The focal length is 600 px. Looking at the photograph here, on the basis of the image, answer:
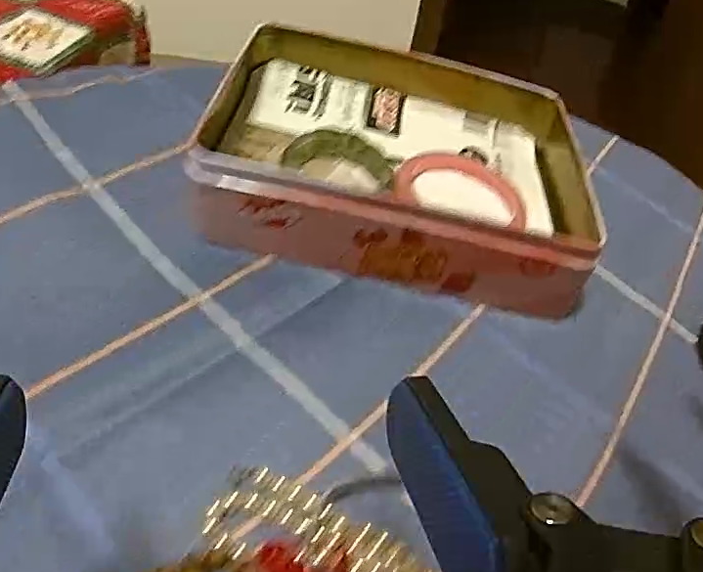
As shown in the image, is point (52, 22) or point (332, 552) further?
point (52, 22)

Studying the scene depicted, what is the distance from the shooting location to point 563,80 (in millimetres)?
2134

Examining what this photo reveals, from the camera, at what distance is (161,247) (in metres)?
0.27

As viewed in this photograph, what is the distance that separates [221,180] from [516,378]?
15.8 cm

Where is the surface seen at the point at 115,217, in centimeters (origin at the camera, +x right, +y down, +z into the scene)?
(-11.3, -3.2, 27.2)

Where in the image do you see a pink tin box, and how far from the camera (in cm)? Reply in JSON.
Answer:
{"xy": [394, 252], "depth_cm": 27.2}

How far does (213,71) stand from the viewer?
398 millimetres

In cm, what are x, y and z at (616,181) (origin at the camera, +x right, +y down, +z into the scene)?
(18.8, -6.6, 38.8)

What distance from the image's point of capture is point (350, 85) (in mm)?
378

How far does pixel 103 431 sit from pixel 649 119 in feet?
6.23

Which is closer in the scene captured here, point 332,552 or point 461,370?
point 332,552

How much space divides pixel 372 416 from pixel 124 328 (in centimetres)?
10.6

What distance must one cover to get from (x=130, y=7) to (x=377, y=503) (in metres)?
0.54

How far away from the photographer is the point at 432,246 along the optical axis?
0.877 ft

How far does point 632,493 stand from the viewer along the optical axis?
229 mm

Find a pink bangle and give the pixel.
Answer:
(461, 185)

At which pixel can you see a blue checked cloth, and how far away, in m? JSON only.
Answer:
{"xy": [101, 292], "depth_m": 0.241}

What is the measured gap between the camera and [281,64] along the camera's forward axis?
1.213 ft

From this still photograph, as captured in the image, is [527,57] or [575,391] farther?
[527,57]

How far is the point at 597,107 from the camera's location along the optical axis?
203.0 cm

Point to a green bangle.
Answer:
[334,148]
